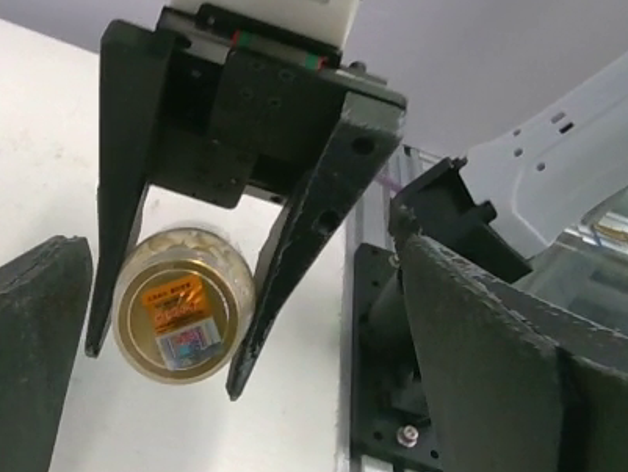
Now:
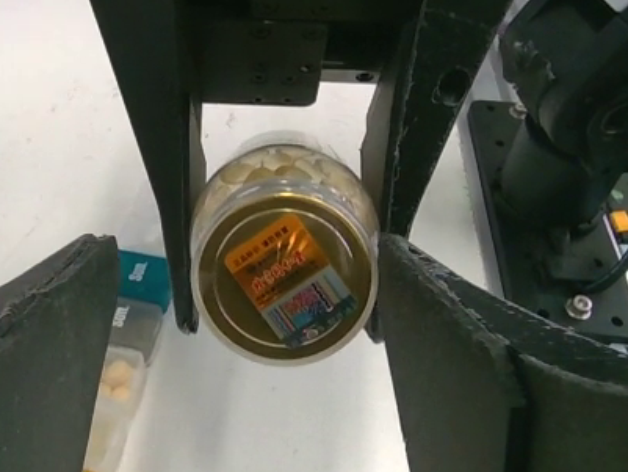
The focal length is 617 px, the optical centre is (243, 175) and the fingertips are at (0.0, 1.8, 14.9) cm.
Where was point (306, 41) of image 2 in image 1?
[239, 162]
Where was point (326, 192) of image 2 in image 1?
[225, 270]
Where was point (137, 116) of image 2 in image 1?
[104, 182]
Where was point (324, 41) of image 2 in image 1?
[252, 165]
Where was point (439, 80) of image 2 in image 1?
[319, 215]
